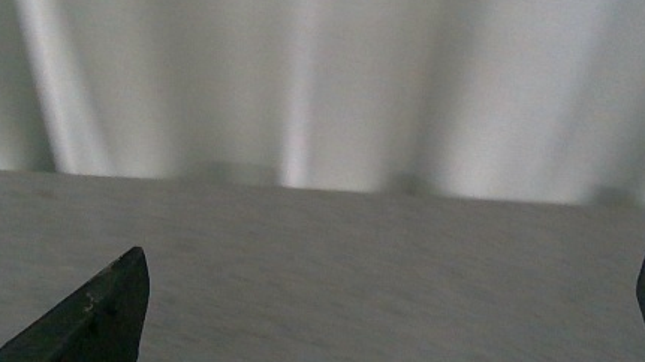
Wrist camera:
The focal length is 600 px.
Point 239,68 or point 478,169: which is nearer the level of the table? point 478,169
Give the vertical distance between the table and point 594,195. approx. 0 mm
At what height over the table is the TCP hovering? approx. 307 mm
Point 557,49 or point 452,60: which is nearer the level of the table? point 452,60
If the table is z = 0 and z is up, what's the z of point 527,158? approx. 55 mm
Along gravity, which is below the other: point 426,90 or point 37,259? point 37,259
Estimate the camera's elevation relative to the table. approx. 388 mm
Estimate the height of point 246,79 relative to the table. approx. 92 mm
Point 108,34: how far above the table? approx. 157 mm
